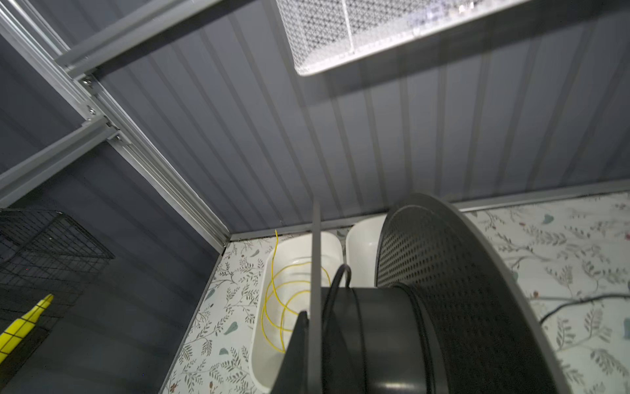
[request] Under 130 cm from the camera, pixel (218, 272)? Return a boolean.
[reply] True
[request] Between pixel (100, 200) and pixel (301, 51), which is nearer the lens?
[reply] Pixel (301, 51)
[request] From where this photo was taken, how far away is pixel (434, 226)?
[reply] 12.0 cm
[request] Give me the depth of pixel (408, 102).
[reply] 37.3 cm
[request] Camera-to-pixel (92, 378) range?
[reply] 37.3 cm
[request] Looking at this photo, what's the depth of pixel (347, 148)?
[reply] 44.6 cm
